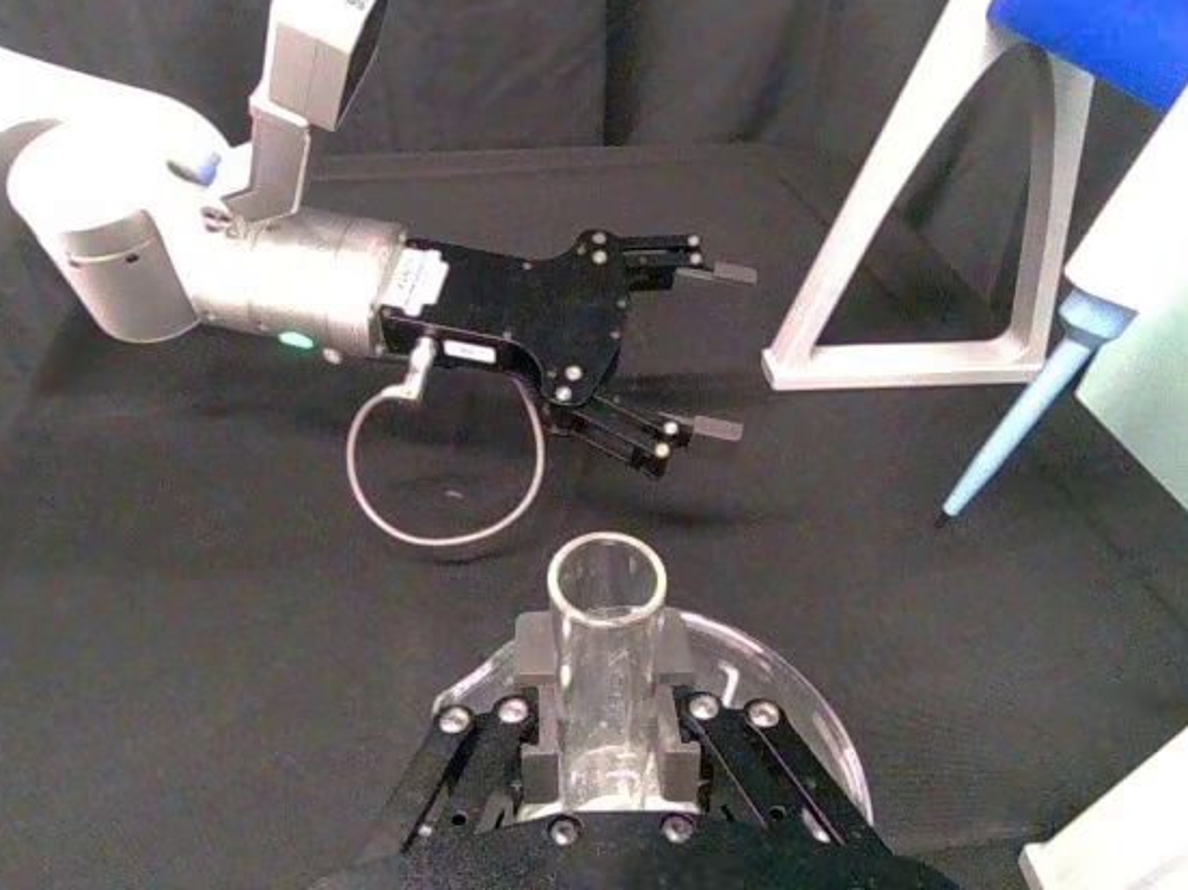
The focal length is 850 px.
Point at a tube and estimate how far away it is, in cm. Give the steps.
Pixel: (606, 582)
Opposite edges: (559, 671), (654, 671)
Apparent size = 654 - 559 = 95 px
Physical size ≈ 1.6 cm
Depth = focal length · physical size / apparent size = 850 · 1.6 / 95 = 14.3 cm
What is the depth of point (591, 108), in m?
0.731
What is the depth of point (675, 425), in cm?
32.2
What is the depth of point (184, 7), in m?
0.682
